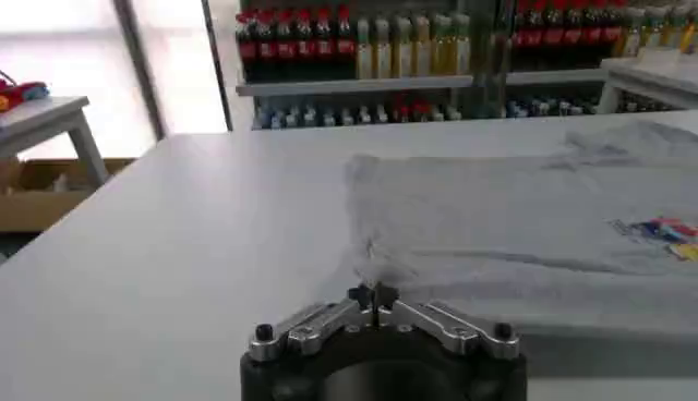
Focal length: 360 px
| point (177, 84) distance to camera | 1.976 meters. |
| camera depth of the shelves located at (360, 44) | 1.305 meters. |
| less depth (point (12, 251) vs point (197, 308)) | Point (197, 308). |
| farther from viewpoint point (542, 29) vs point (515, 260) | Point (542, 29). |
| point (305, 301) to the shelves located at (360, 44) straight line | 1.219 meters. |
